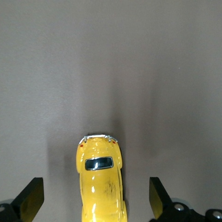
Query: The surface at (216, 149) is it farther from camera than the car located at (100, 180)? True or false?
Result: True.
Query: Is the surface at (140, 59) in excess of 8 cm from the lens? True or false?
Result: True.
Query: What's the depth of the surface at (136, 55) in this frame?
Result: The surface at (136, 55) sits about 19.0 cm away.
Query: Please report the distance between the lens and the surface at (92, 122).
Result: About 19.1 cm from the camera.
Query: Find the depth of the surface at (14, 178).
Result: Roughly 18.7 cm.
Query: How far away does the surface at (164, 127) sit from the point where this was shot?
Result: I'd say 19.7 cm.
